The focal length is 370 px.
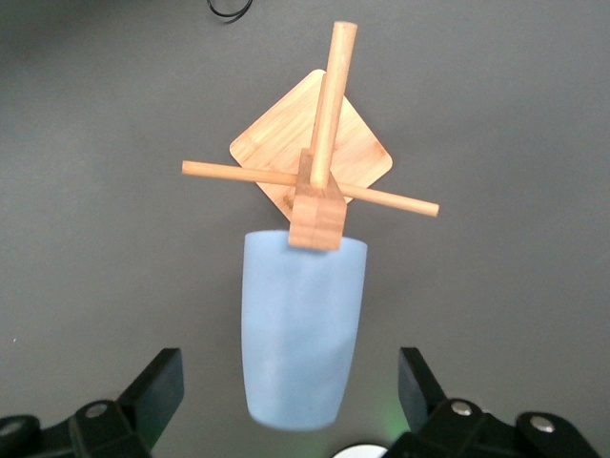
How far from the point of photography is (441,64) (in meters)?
0.465

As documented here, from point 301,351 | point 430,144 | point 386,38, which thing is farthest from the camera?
point 430,144

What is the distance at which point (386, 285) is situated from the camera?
1.799ft

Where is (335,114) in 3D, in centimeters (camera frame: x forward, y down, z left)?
(17.4, -5.5, -1.3)

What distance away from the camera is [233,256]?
21.01 inches

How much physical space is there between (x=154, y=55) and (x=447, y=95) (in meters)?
0.376

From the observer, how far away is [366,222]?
52.2cm

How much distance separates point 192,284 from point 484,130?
463 millimetres

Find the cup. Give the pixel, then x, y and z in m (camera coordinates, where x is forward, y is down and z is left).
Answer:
(303, 325), at (0.199, 0.051, 0.002)

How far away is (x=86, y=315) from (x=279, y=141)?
1.299 feet

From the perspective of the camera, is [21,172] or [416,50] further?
[21,172]

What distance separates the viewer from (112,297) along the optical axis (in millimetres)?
549

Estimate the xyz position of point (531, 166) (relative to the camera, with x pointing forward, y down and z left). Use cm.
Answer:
(50.2, -8.8, -30.7)

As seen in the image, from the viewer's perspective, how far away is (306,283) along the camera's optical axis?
19.7 cm

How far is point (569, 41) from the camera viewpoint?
45.9 centimetres

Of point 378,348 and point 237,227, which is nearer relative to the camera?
point 237,227

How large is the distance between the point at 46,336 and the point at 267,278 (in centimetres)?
54.7

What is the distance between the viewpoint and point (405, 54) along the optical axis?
46.2 cm
